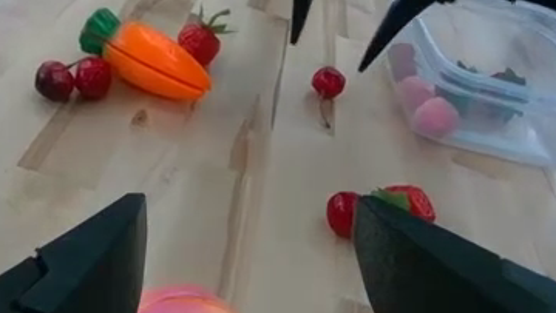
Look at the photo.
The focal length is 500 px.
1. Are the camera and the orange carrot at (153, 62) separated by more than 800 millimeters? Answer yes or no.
no
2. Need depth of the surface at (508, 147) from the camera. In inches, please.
16.6
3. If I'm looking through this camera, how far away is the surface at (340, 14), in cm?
53.5
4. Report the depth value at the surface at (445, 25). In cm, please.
57.5
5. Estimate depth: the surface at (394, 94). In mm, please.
446
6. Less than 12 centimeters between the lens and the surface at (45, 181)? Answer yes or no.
no
